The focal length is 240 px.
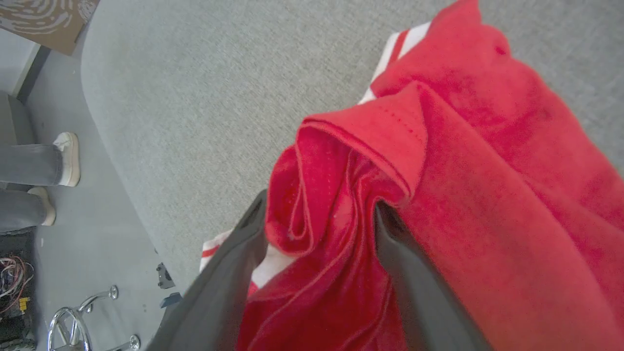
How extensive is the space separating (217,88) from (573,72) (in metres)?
0.174

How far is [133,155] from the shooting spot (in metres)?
0.194

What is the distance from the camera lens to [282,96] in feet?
0.452

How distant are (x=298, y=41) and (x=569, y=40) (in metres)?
0.116

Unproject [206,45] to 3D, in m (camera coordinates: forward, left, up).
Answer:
(0.162, 0.072, 0.088)

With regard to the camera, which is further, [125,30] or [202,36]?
[125,30]

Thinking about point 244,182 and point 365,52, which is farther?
point 244,182

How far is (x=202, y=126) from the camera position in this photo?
163 millimetres

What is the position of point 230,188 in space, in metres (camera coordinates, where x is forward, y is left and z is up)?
(0.152, 0.051, -0.009)

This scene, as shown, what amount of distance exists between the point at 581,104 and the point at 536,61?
0.021 meters

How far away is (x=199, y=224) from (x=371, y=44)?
0.489 feet

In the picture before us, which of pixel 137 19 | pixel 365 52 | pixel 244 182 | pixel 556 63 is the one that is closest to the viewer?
pixel 556 63

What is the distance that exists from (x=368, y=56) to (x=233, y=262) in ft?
0.355

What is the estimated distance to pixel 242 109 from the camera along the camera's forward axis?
0.490 ft

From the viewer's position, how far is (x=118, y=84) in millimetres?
208

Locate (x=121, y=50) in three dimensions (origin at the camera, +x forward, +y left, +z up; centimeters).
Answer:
(20.9, 17.1, 11.1)

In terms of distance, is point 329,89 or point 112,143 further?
point 112,143

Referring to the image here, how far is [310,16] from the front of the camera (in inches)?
5.12

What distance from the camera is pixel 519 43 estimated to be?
0.290 ft

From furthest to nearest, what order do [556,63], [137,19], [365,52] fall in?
[137,19] → [365,52] → [556,63]

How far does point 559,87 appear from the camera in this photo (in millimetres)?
82

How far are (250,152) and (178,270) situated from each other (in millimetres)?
104

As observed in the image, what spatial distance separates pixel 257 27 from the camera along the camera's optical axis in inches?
5.71
